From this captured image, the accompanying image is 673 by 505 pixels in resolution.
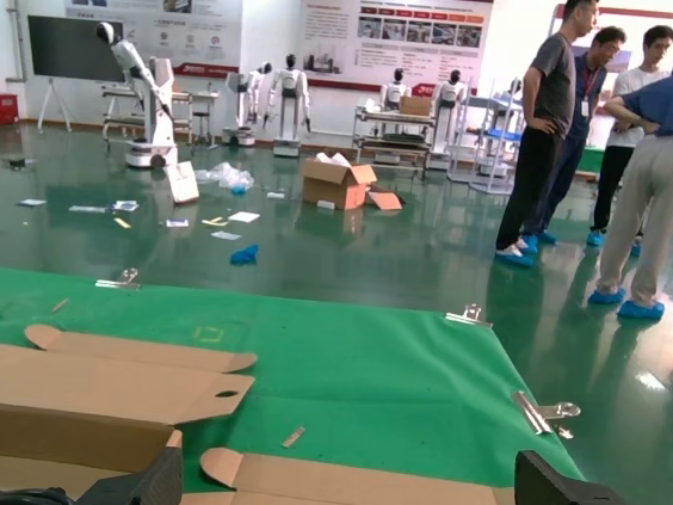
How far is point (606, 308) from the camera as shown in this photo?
2.813 meters

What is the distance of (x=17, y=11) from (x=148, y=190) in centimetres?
392.2

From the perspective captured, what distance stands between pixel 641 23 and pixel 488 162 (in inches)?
88.87

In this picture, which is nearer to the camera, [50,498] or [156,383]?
[50,498]

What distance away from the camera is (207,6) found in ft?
19.895

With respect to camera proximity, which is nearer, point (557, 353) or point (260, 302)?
point (260, 302)

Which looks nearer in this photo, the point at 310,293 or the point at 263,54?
the point at 310,293

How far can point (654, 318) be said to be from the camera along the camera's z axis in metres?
2.716

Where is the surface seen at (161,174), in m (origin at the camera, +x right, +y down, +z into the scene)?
(-1.867, -0.827, 4.933)

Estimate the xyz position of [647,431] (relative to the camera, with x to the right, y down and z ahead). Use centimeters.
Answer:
(115.5, 66.6, 174.6)

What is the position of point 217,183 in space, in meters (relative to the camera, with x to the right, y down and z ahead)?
(-1.241, -0.721, 4.852)

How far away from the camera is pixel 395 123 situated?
6.120 meters

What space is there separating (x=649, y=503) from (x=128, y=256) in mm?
2767

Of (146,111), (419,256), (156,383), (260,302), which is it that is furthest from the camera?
(146,111)

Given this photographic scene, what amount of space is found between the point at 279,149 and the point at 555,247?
392.1 centimetres

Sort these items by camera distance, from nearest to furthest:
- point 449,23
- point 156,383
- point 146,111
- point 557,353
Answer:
point 156,383
point 557,353
point 146,111
point 449,23

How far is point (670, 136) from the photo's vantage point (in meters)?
2.304

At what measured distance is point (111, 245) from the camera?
9.809ft

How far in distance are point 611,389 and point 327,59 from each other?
17.500ft

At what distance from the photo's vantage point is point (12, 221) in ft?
10.440

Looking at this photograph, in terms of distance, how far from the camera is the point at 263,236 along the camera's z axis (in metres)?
3.470

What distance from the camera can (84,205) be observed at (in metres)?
3.669

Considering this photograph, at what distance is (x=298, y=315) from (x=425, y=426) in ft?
0.943
